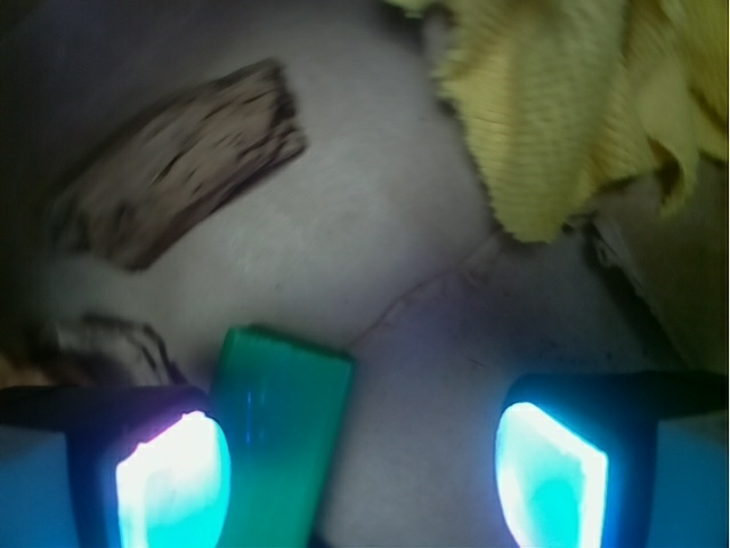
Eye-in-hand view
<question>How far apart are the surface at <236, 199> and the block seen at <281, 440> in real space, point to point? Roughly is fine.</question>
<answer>6 cm</answer>
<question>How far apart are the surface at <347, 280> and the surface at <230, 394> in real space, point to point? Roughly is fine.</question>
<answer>4 cm</answer>
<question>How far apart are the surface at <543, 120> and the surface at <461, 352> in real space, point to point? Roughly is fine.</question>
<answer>5 cm</answer>
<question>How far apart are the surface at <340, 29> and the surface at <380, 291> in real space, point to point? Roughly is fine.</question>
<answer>6 cm</answer>
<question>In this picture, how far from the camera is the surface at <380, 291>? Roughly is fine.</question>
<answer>9 cm</answer>
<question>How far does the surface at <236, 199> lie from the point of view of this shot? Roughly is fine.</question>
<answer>9 cm</answer>
